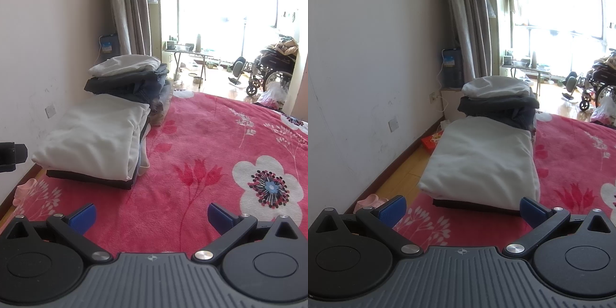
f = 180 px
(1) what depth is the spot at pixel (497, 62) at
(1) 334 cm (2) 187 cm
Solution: (2)
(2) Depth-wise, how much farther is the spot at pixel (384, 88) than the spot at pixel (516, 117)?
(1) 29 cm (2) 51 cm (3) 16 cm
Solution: (2)
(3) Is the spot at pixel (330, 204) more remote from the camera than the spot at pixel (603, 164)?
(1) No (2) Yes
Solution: (2)
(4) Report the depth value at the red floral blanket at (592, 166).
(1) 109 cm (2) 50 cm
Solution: (2)
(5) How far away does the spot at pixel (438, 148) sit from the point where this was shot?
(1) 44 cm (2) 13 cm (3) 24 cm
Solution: (1)
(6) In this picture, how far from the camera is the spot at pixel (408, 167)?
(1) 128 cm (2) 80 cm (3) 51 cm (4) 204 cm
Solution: (1)
